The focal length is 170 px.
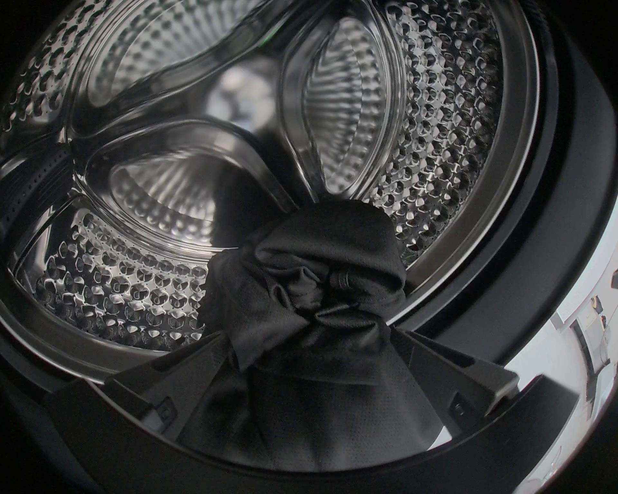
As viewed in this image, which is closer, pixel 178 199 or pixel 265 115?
pixel 265 115

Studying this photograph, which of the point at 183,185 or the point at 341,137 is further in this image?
the point at 341,137

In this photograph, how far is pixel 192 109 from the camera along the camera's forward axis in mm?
128

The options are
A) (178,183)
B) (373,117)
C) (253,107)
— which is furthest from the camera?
(373,117)

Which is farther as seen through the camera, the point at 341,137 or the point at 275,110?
the point at 341,137

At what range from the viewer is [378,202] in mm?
282

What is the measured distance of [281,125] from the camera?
177 millimetres

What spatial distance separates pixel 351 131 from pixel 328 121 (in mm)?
54

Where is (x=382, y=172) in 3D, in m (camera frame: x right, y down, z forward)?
(0.134, -0.135, 0.275)

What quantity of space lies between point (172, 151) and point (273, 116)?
0.14m

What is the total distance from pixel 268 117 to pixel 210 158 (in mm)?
89

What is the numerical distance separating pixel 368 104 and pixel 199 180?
0.941 feet

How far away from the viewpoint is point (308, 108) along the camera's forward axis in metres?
0.18

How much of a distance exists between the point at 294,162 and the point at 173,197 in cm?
18.0

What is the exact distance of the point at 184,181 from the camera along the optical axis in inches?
7.35

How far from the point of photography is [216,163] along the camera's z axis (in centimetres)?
18.7

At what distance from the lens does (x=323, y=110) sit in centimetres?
19.0

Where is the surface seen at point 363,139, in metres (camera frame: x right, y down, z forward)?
(0.096, -0.188, 0.255)

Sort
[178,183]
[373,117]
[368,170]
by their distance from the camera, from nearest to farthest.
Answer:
1. [178,183]
2. [373,117]
3. [368,170]

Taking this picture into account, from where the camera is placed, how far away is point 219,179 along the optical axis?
0.20m

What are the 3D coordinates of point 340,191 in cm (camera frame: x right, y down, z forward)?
(5.8, -10.1, 29.3)

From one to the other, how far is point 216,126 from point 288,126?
0.286 ft

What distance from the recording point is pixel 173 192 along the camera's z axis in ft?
0.62
